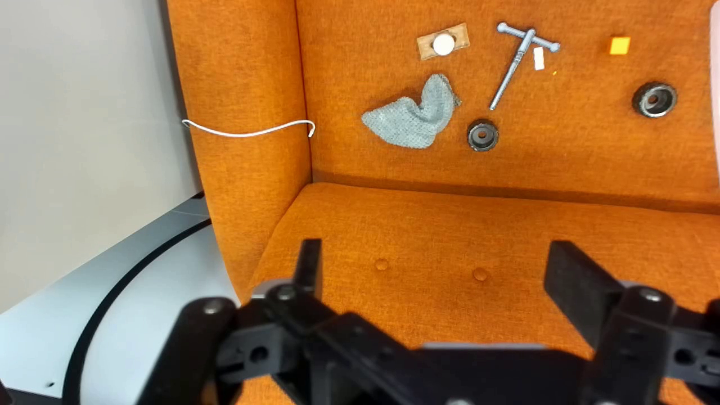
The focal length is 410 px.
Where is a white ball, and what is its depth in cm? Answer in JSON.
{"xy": [444, 43], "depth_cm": 78.2}
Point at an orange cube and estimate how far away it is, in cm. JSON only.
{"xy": [619, 46], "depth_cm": 69.5}
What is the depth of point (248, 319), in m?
0.11
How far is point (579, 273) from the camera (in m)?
0.14
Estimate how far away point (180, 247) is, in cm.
123.0
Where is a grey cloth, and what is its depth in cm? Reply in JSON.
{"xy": [413, 115], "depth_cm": 80.2}
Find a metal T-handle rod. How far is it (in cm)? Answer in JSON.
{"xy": [513, 67], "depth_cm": 76.9}
